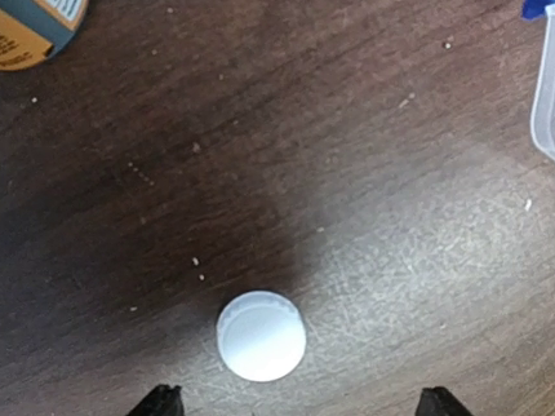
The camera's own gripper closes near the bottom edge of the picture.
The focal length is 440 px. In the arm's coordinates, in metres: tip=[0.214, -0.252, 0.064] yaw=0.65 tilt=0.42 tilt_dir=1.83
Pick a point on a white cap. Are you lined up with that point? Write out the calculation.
White cap: pixel (261, 328)
Spot straight below the gripper: (278, 342)
Offset right in the picture ≈ -0.006 m
Offset up in the picture ≈ 0.006 m
Picture right, in the arm's axes = (cos(yaw), sin(yaw)) = (cos(0.65), sin(0.65)) = (0.796, 0.605)
Picture up, in the arm's axes = (-sin(yaw), cos(yaw)) = (-0.605, 0.796)
Move = offset right × picture right + offset up × picture up = -0.006 × (0.796, 0.605) + 0.006 × (-0.605, 0.796) = (-0.008, 0.001) m
New position = tip + move = (0.214, -0.252) + (-0.008, 0.001) = (0.206, -0.251) m
Length of the move = √((-0.008)² + 0.001²) = 0.008 m
Lined up (within 0.02 m)? 0.008 < 0.02, so yes
